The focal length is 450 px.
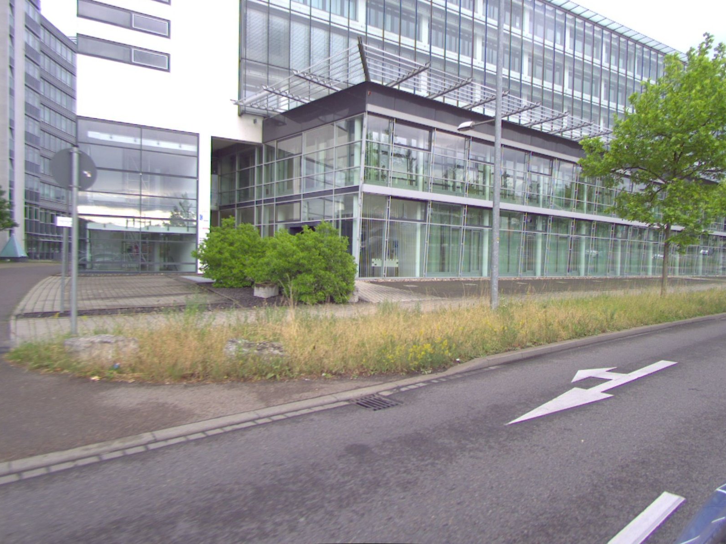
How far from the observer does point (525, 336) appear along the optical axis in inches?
339

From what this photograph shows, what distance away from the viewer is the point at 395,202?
24.8 metres

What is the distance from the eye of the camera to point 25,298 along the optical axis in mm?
12878

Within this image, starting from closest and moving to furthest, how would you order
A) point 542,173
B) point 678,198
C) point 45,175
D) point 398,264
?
point 678,198 < point 398,264 < point 542,173 < point 45,175

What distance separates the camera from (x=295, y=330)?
680 centimetres

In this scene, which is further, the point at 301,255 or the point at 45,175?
the point at 45,175

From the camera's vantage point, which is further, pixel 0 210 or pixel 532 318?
pixel 0 210

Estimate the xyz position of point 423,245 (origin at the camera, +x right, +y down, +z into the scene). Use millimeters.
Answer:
(3182, -1362, 23605)

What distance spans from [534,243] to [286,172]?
17.2m

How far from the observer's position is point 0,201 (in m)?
44.2

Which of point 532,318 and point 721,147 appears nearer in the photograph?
point 532,318

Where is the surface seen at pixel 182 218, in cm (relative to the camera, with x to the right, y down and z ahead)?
(-991, -282, 2491)

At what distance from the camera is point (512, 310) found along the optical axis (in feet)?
36.1

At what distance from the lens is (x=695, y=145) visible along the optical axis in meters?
15.2

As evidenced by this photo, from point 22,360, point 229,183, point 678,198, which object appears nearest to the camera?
point 22,360

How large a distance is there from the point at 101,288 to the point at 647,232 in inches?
1500

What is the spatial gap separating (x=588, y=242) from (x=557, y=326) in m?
26.2

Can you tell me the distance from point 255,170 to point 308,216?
18.1 feet

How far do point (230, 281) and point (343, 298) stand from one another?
4.34 meters

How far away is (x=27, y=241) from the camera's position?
60.7 m

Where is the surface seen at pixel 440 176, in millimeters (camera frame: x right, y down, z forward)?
(4066, -4827, 23430)

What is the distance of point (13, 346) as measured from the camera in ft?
21.8

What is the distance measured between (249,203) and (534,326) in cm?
2209
